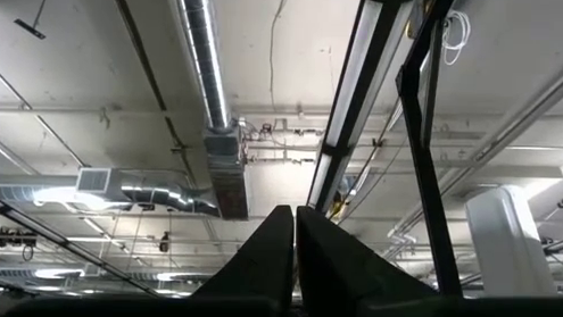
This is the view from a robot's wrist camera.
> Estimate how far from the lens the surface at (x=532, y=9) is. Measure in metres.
The depth is 2.023 metres.
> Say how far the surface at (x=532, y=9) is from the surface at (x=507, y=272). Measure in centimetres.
Just about 223.7 centimetres.
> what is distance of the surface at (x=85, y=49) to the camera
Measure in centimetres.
Looks like 213.9 centimetres.
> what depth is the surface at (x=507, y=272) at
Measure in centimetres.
About 324.9 centimetres from the camera.
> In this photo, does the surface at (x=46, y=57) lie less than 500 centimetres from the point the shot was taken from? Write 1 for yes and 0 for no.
1
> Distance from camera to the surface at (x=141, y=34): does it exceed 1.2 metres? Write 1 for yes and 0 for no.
1
